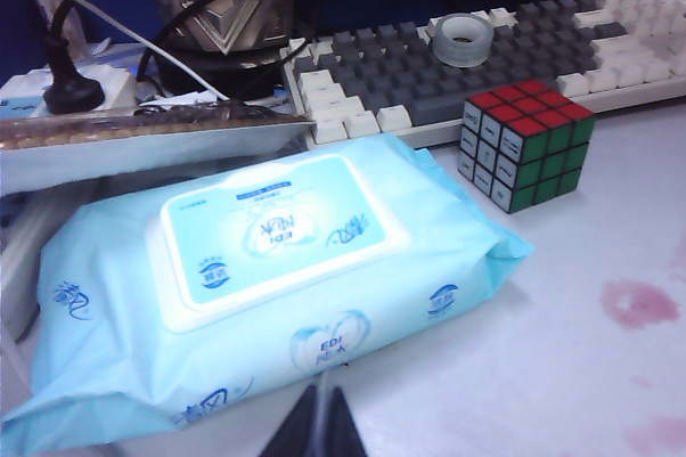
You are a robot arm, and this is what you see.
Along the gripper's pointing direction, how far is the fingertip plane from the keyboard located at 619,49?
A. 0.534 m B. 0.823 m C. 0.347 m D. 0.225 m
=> C
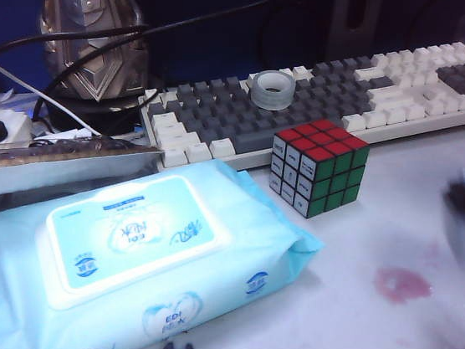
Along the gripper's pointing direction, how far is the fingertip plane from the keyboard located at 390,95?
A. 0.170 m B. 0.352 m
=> B
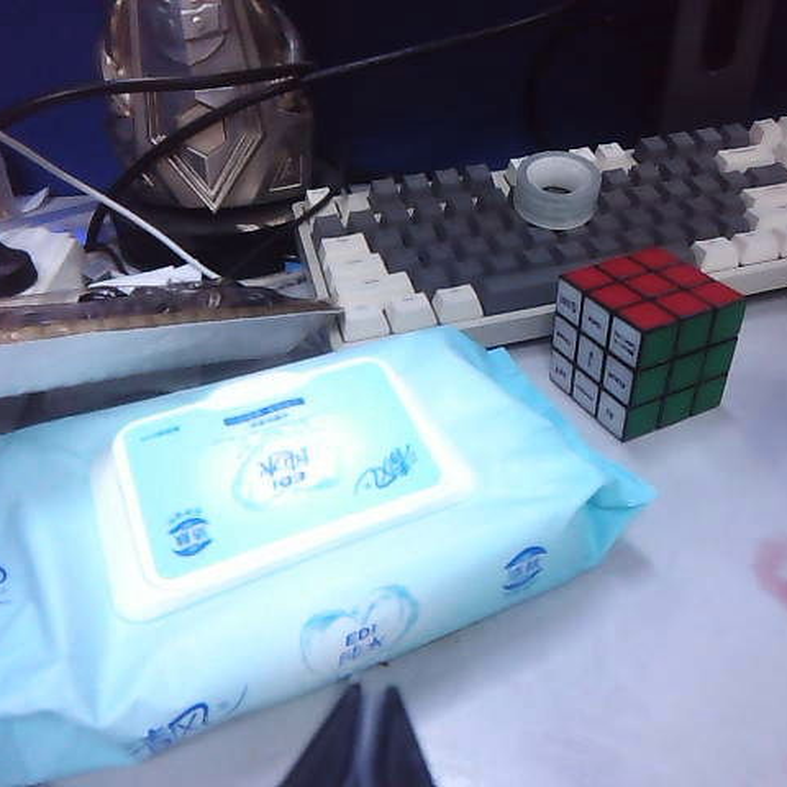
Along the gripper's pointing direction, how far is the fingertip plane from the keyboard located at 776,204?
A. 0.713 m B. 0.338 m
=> B
